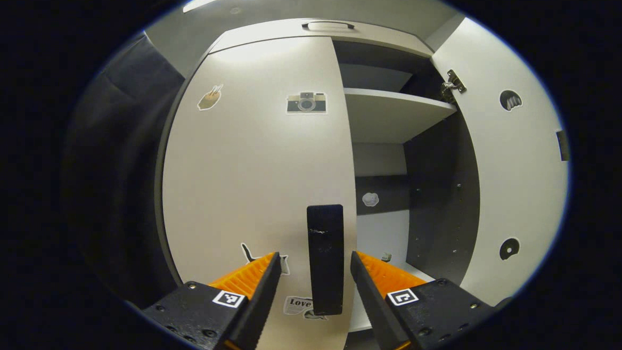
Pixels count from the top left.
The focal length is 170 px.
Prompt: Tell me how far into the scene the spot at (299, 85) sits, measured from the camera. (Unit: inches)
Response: 7.3 inches

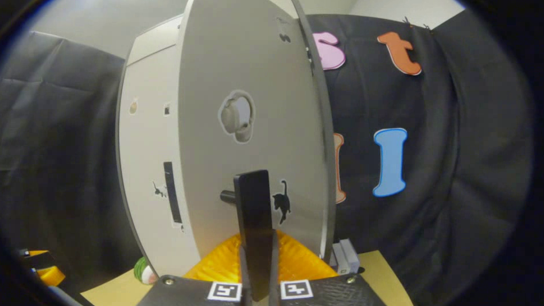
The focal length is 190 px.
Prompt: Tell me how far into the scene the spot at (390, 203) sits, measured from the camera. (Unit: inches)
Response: 25.8 inches

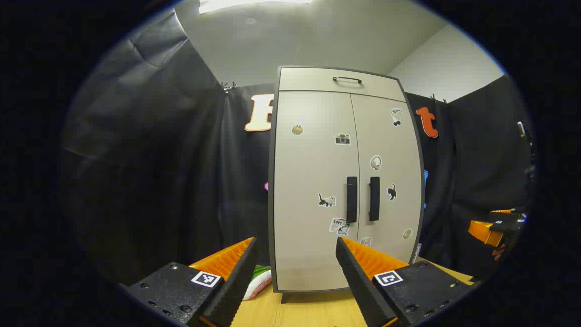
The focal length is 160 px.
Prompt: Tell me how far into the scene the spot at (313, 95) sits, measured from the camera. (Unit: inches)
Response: 19.3 inches

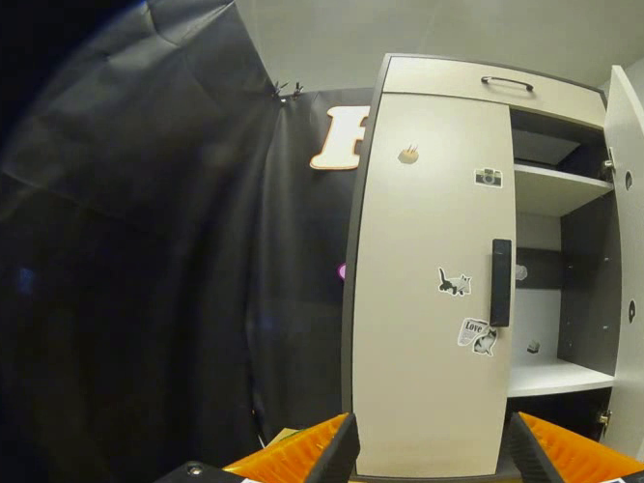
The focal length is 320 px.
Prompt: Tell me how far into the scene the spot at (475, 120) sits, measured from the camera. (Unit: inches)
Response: 18.7 inches

